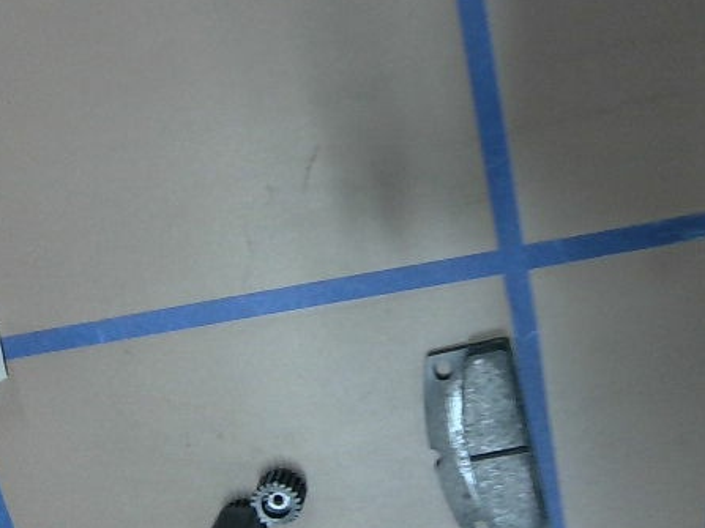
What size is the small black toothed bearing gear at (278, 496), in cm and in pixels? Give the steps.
True span ≈ 2.4 cm
Opposite edges: (278, 468), (278, 524)
Span in pixels = 524 − 468 = 56 px
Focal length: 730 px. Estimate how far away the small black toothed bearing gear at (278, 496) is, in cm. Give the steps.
Distance from the camera = focal length × true span / span in pixels = 730 × 2.4 / 56 = 31.3 cm
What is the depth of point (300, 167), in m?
0.280
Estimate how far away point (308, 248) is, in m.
0.287
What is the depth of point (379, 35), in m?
0.266
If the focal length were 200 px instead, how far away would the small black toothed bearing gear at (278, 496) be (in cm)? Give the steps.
Distance from the camera = focal length × true span / span in pixels = 200 × 2.4 / 56 = 8.6 cm
